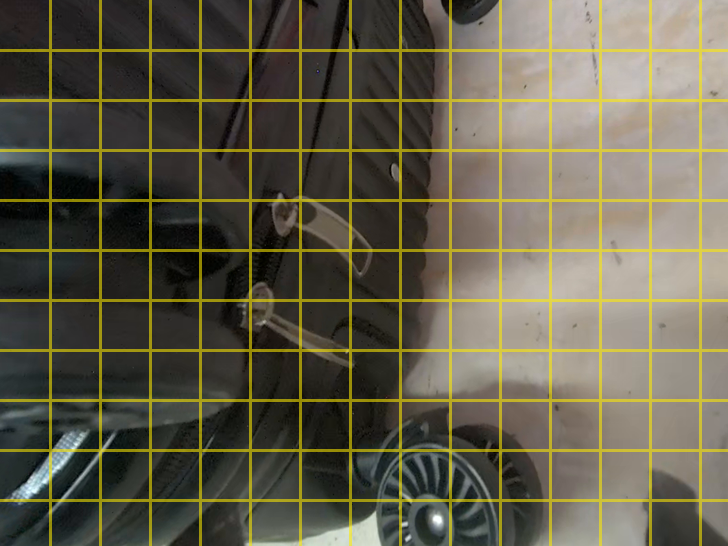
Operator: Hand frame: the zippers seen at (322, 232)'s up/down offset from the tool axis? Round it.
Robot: Target offset 0.02 metres up.
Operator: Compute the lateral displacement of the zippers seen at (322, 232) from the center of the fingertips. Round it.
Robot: It comes to 0.04 metres left.
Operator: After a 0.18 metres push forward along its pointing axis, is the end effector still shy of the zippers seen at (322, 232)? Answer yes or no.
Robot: no
